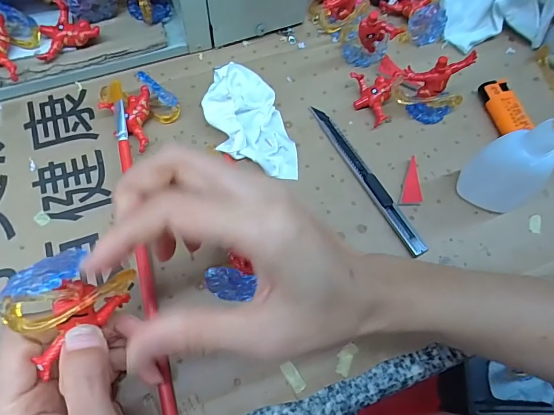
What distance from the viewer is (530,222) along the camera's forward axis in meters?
0.28

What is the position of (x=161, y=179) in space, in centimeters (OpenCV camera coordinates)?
(-4.8, -1.2, 16.2)

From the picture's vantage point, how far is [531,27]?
1.178 feet

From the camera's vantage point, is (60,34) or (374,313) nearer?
(374,313)

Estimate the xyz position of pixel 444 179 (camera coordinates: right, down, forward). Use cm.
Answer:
(12.7, -2.1, 29.5)

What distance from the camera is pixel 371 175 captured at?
287mm

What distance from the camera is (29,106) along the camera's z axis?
30.3 centimetres

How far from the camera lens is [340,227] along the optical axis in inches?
10.82

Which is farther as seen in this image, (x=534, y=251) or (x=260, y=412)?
(x=534, y=251)

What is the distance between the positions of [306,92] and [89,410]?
263mm

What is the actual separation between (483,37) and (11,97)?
1.321ft

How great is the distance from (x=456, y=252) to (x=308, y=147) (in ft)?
0.43

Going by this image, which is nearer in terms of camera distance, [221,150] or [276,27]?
[221,150]

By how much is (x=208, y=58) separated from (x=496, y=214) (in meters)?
0.26

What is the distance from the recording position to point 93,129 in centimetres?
29.8

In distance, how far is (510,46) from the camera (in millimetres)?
362

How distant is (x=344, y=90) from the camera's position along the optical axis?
32.5 centimetres

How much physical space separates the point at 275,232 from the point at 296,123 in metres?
0.18

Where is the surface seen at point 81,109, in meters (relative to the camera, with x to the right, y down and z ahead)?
(-0.154, -0.077, 0.306)

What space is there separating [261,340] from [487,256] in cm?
19.3

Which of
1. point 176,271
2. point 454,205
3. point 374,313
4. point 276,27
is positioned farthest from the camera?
point 276,27

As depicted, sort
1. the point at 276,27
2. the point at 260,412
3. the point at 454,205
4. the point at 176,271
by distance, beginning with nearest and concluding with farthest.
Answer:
the point at 260,412
the point at 176,271
the point at 454,205
the point at 276,27

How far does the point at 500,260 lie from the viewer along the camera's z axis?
269 millimetres
